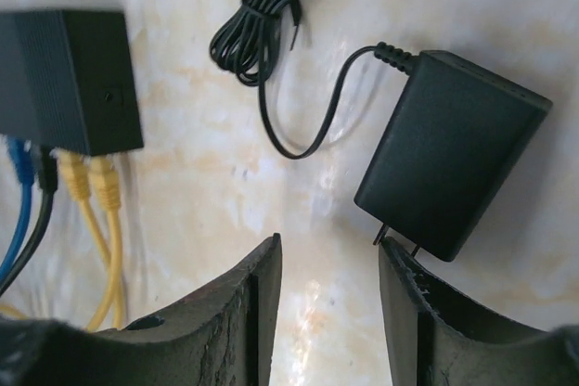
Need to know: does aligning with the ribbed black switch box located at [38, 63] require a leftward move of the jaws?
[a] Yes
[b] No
[a]
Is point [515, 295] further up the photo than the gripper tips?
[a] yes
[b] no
[b]
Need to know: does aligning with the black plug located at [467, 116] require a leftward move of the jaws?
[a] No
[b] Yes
[a]
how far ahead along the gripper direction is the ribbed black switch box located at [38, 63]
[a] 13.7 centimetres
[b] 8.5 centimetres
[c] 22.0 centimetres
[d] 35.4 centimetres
[b]
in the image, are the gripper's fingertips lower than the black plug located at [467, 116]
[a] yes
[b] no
[a]
